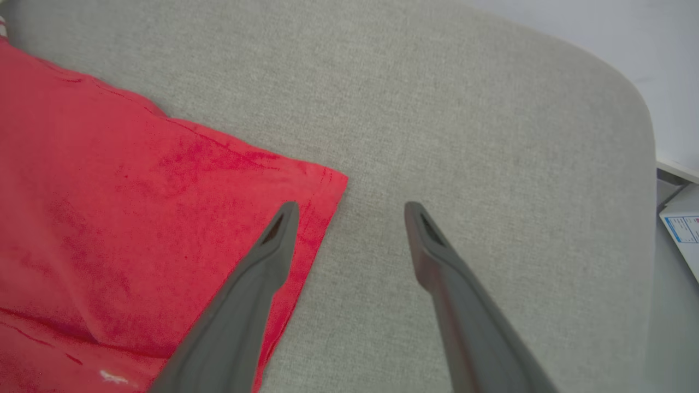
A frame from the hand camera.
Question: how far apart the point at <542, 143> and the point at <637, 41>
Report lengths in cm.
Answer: About 32.2 cm

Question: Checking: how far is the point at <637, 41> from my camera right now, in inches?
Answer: About 13.7 in

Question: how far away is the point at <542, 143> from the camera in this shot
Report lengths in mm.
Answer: About 222 mm

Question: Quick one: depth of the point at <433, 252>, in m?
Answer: About 0.080 m

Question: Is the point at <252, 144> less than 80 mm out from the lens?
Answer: No

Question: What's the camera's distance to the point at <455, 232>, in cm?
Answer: About 19.6 cm

